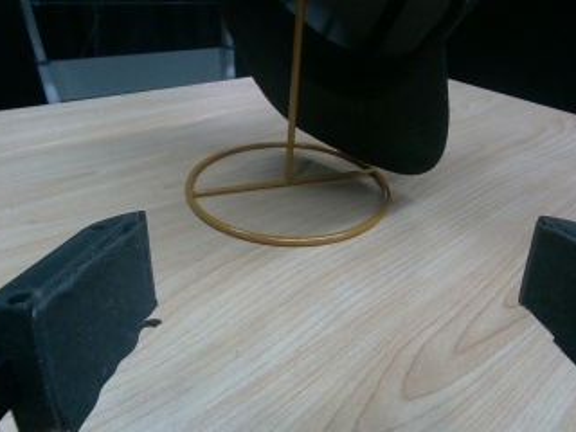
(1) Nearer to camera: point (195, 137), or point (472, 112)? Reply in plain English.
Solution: For point (195, 137) versus point (472, 112), closer to the camera is point (195, 137).
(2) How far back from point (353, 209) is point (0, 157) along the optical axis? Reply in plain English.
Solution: Point (0, 157) sits deeper in the scene than point (353, 209), by 51 mm.
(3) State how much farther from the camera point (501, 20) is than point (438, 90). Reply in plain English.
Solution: Point (501, 20) is farther from the camera than point (438, 90) by 869 mm.
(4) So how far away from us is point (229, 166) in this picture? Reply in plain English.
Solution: The distance from the camera to point (229, 166) is 341 mm.
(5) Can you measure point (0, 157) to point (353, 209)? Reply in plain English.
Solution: A string stretched from point (0, 157) to point (353, 209) would measure 301 mm.
